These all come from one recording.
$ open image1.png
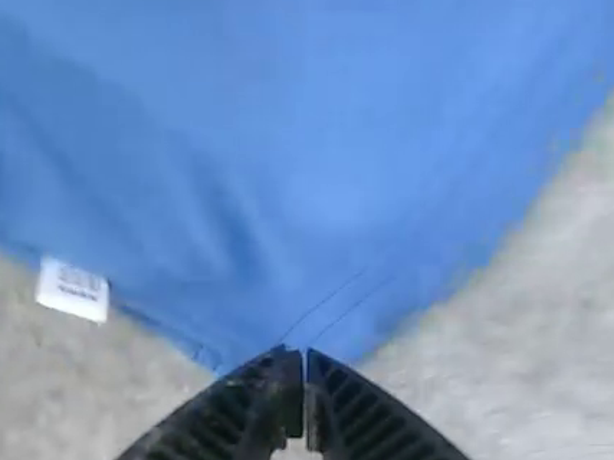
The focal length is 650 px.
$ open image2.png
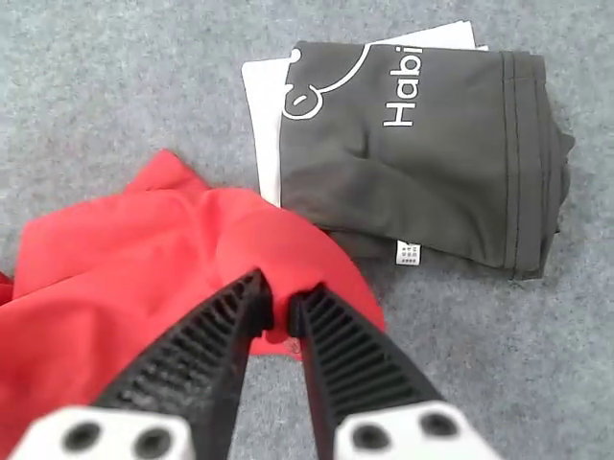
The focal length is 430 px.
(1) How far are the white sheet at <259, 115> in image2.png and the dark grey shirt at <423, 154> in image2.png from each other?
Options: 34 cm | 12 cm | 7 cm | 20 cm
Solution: 12 cm
